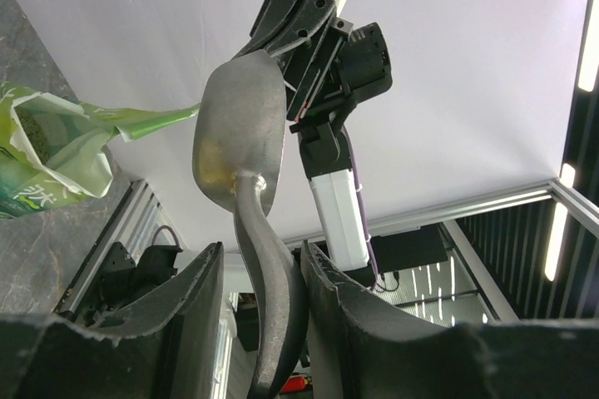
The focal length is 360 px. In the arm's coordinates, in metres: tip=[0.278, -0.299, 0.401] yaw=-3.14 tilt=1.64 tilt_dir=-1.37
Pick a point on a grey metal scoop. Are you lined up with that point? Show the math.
Grey metal scoop: at (239, 133)
Going straight down, the gripper lands: left of the picture
Offset right in the picture ≈ -0.030 m, ignoring height (the point only appears right of the landing spot because of the viewpoint)
Offset up in the picture ≈ 0.046 m
Picture right, in the arm's axes = (cos(yaw), sin(yaw)) = (cos(-3.14), sin(-3.14)) = (-1.000, -0.002)
Picture up, in the arm's axes = (-sin(yaw), cos(yaw)) = (0.002, -1.000)
Move = offset right · picture right + offset up · picture up = -0.030 · (-1.000, -0.002) + 0.046 · (0.002, -1.000) = (0.030, -0.046) m
New position = tip + move = (0.278, -0.299) + (0.030, -0.046) = (0.308, -0.345) m
Length of the move = √(0.030² + (-0.046)²) = 0.055 m
Lined up (within 0.02 m)? 0.055 ≥ 0.02, so no
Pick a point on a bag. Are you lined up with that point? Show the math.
Bag: at (7, 158)
Going straight down, the gripper lands: left of the picture
Offset right in the picture ≈ -0.025 m, ignoring height (the point only appears right of the landing spot because of the viewpoint)
Offset up in the picture ≈ 0.168 m
Picture right, in the arm's axes = (cos(yaw), sin(yaw)) = (cos(-3.14), sin(-3.14)) = (-1.000, -0.002)
Picture up, in the arm's axes = (-sin(yaw), cos(yaw)) = (0.002, -1.000)
Move = offset right · picture right + offset up · picture up = -0.025 · (-1.000, -0.002) + 0.168 · (0.002, -1.000) = (0.025, -0.168) m
New position = tip + move = (0.278, -0.299) + (0.025, -0.168) = (0.303, -0.467) m
Length of the move = √(0.025² + (-0.168)²) = 0.170 m
Lined up (within 0.02 m)? 0.170 ≥ 0.02, so no
